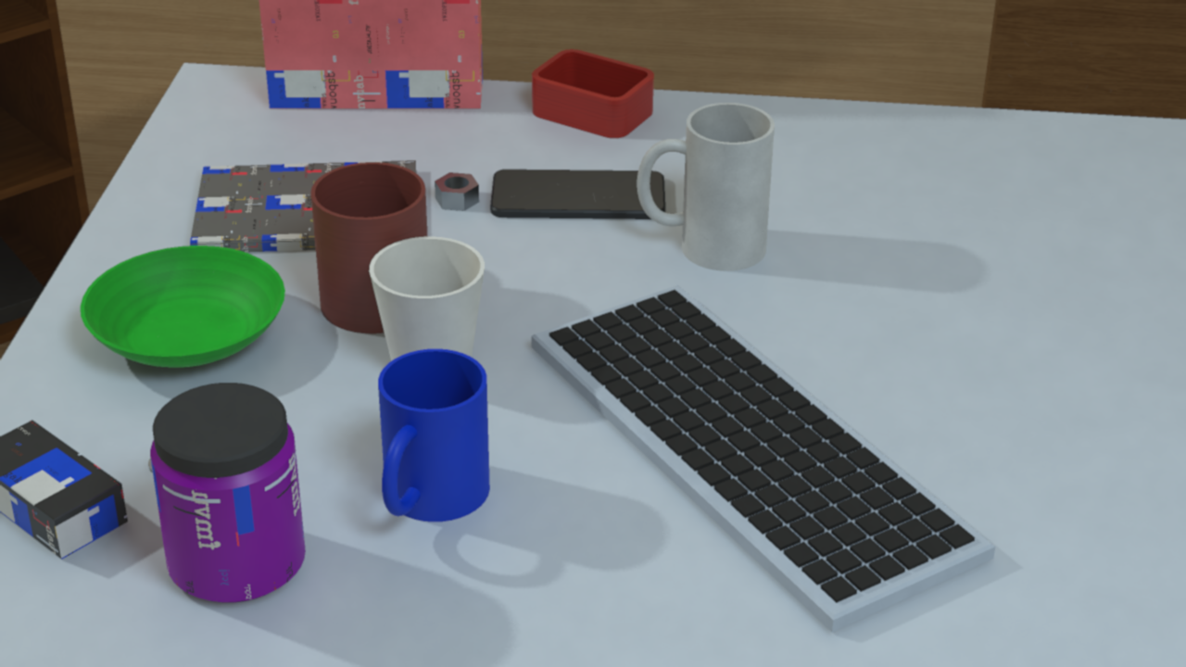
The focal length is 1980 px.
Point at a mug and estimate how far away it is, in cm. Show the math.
Location: (361, 236)
Endpoints: (366, 162), (374, 332)
Size in the image = sqrt((374 - 366)^2 + (332 - 162)^2) = 170 px
Actual size ≈ 12.9 cm
Distance from the camera = focal length * actual size / size in the image = 1980 * 12.9 / 170 = 150.2 cm
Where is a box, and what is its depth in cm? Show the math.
Location: (56, 491)
Endpoints: (25, 530), (82, 455)
Size in the image = sqrt((82 - 25)^2 + (530 - 455)^2) = 94 px
Actual size ≈ 6.0 cm
Distance from the camera = focal length * actual size / size in the image = 1980 * 6.0 / 94 = 126.4 cm
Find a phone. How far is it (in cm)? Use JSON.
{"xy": [572, 194], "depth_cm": 162.7}
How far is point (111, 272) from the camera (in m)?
1.478
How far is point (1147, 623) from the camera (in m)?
1.217
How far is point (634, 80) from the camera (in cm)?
175.9
